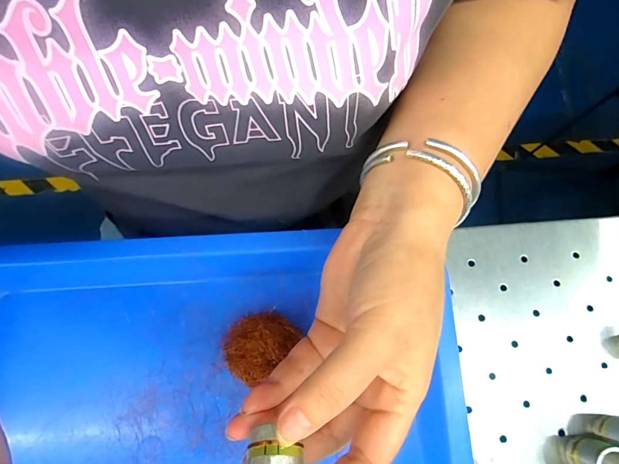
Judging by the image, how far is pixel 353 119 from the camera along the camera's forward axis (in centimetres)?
19.9

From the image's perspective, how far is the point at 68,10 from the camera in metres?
0.15

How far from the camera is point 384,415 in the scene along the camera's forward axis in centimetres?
15.5

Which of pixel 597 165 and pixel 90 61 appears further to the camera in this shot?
pixel 597 165

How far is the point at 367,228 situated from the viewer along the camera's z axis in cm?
18.1

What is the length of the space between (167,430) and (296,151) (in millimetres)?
191

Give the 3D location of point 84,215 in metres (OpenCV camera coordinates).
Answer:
(-0.212, -0.013, 0.374)

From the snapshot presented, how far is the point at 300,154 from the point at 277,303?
104mm

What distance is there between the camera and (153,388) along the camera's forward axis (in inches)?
9.58

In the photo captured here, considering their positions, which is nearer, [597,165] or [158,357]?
[158,357]

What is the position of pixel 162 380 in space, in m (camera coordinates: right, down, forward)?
(-0.096, 0.098, 0.245)

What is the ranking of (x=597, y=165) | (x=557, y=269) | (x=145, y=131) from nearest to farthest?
1. (x=145, y=131)
2. (x=557, y=269)
3. (x=597, y=165)

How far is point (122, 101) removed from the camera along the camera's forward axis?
0.18 meters

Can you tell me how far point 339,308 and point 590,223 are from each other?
21.4 cm

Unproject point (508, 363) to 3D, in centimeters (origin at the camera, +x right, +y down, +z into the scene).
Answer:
(13.6, 9.0, 23.9)

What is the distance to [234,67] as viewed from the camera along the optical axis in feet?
0.56

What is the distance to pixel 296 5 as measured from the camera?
16.0 centimetres

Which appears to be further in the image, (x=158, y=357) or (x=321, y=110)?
(x=158, y=357)

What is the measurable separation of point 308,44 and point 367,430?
169 mm

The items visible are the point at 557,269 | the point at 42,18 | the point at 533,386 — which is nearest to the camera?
the point at 42,18

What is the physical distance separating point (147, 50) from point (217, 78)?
2.9 cm

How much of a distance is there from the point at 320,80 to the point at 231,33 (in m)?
0.04

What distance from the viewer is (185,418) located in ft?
0.78
